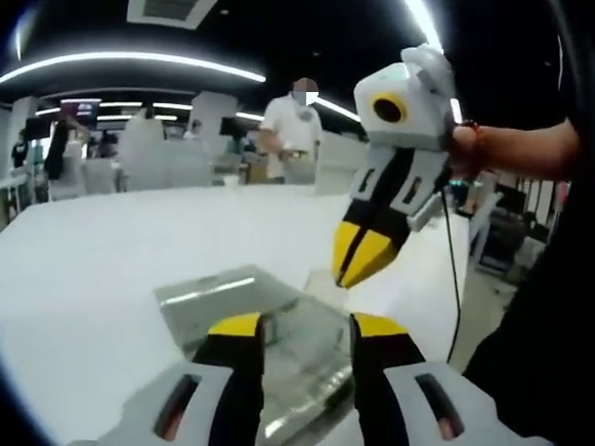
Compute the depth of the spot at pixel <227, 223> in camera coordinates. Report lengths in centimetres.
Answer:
The camera is 60 cm from the spot at pixel <227, 223>.
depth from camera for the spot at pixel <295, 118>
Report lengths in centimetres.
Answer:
That's 141 cm.
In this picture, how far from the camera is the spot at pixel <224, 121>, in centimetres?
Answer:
Approximately 349 cm.
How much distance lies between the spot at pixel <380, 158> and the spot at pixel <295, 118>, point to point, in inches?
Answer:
Around 56 in.
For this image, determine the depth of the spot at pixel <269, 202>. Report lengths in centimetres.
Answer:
That's 92 cm.
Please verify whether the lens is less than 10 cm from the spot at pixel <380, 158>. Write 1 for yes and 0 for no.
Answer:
0
